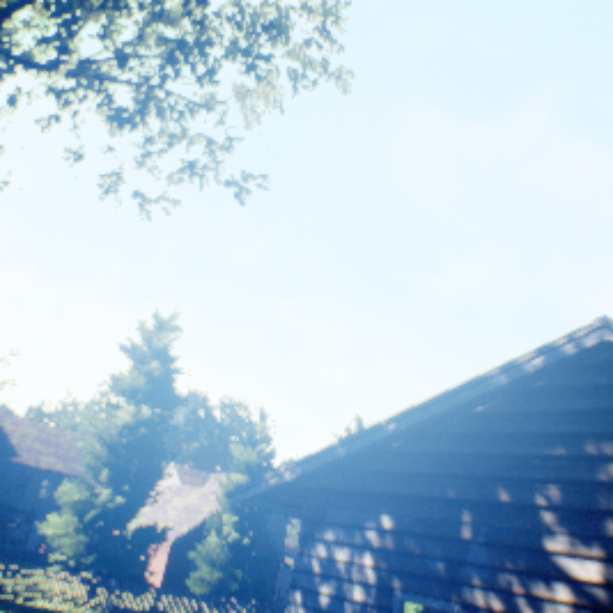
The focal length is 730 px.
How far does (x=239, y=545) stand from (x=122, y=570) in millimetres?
6244

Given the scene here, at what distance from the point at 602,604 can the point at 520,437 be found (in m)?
2.07

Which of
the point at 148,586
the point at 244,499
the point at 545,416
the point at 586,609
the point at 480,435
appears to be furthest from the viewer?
the point at 148,586

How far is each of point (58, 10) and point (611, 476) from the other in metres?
15.5

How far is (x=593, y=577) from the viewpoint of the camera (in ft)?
26.0

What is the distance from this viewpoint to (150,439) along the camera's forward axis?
3479 centimetres

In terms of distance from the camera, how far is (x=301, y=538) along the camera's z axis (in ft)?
37.5

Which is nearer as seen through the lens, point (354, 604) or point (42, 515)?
point (354, 604)

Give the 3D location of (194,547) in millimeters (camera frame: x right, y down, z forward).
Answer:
(-8146, 17363, 53843)

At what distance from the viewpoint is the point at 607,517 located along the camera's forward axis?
8036 millimetres

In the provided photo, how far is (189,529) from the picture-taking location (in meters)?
53.1

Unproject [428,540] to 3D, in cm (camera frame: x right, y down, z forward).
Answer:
(157, 301, 966)

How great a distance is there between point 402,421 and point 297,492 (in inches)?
109

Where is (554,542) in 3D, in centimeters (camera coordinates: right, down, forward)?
(276, 263, 838)

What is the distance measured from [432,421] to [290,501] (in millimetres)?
3102

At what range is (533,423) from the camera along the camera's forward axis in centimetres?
909

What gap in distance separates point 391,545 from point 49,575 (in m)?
24.2

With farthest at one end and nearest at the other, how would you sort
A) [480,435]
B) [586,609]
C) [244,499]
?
[244,499], [480,435], [586,609]

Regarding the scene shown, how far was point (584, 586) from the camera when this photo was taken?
7972 millimetres

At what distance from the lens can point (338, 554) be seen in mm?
10735

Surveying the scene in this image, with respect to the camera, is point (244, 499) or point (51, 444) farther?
point (51, 444)

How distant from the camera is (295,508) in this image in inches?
502
